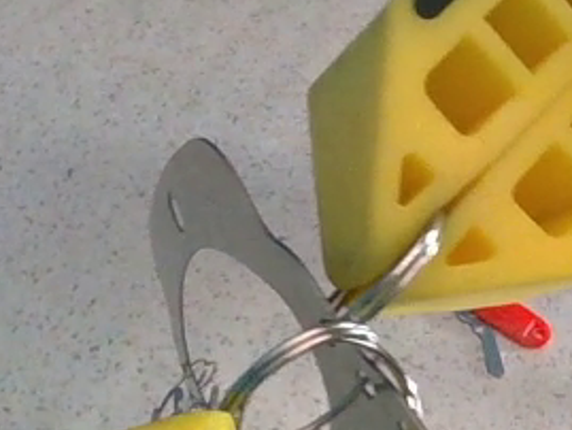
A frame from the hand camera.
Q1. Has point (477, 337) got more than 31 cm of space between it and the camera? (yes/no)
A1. yes

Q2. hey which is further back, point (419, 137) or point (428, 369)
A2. point (428, 369)

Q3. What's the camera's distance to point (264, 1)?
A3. 62.1 cm

